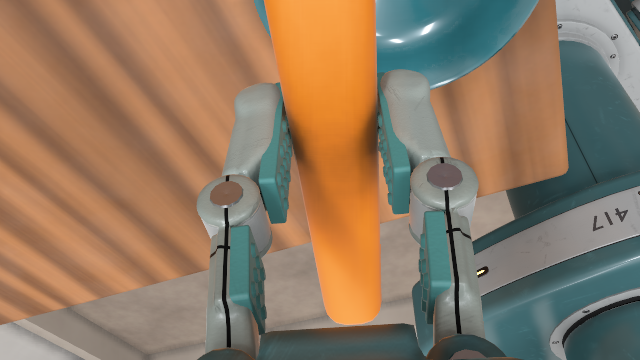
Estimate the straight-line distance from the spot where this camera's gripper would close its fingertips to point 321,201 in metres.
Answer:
0.02

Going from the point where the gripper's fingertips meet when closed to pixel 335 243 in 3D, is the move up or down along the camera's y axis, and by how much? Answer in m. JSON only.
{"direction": "down", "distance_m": 0.031}

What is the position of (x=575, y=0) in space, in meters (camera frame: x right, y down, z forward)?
(0.316, -0.222, 0.604)

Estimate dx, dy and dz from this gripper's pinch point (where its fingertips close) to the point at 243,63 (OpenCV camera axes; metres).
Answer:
(-0.053, -0.064, 0.199)

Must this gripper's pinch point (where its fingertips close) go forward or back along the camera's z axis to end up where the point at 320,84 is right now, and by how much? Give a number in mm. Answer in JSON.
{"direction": "back", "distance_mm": 18}

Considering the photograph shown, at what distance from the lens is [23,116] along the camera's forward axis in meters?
0.35

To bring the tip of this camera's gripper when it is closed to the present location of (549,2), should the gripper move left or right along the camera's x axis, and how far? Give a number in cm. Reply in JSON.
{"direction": "right", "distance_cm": 13.4}

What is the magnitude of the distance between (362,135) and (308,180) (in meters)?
0.02

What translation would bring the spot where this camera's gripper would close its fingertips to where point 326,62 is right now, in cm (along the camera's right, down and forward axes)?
(-0.2, -1.1, -2.1)

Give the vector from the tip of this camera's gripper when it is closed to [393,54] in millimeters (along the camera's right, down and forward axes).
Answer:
(40, -61, 166)

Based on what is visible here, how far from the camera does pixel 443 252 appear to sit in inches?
3.29

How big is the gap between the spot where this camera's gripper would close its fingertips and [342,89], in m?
0.02

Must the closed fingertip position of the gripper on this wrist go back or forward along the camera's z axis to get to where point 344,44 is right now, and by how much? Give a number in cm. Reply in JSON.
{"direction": "back", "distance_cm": 2.4}

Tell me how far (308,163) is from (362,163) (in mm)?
13

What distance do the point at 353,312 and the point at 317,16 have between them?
11.6cm

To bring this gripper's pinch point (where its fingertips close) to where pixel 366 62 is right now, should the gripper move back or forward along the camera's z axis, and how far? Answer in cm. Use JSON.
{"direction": "back", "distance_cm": 1.8}

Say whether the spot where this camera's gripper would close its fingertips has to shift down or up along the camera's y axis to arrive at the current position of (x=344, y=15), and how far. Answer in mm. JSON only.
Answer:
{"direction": "up", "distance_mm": 18}

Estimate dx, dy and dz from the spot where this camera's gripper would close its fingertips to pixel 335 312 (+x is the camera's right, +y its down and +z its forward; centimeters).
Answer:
(0.2, 6.0, 5.7)

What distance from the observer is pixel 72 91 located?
33.2 cm

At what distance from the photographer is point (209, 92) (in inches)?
13.17
